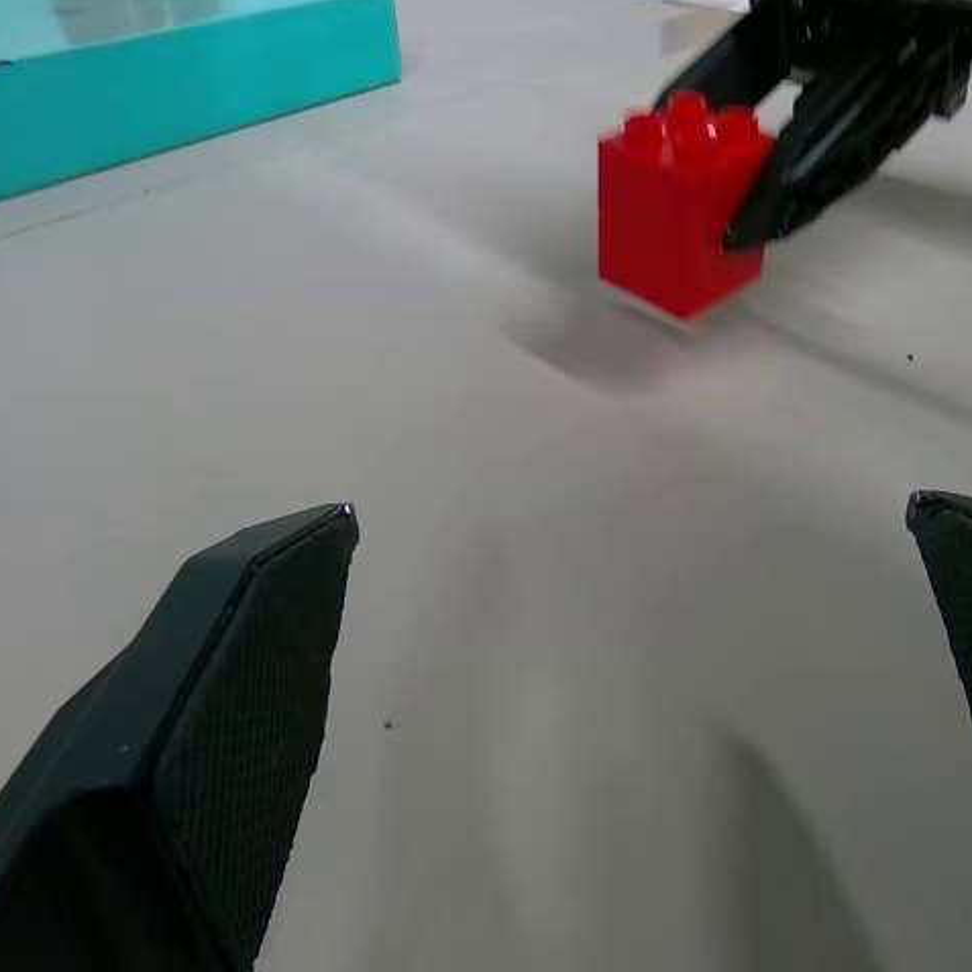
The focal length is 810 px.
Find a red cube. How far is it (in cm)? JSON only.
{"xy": [679, 166], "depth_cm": 18.0}
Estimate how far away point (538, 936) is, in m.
0.100
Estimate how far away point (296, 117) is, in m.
0.376
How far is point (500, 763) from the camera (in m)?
0.119
